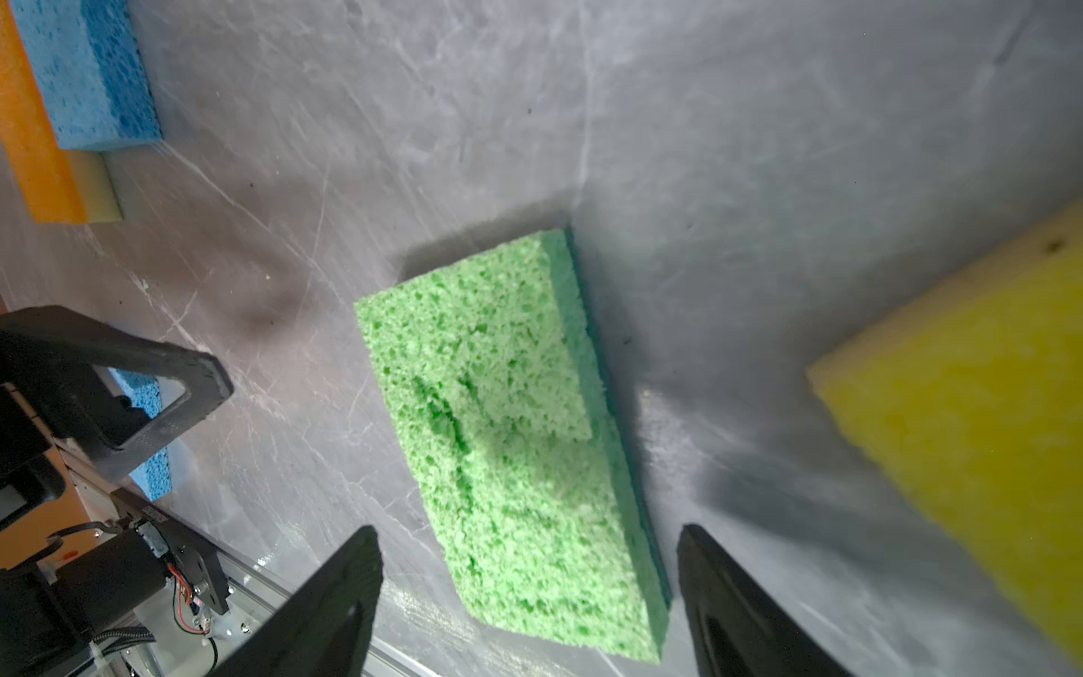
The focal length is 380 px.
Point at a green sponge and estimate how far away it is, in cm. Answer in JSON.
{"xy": [475, 334], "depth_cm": 10.2}
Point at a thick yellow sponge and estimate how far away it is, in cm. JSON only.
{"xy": [953, 391], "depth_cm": 6.2}
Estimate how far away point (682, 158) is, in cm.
8.6
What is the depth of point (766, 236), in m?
0.082
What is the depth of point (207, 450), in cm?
26.6
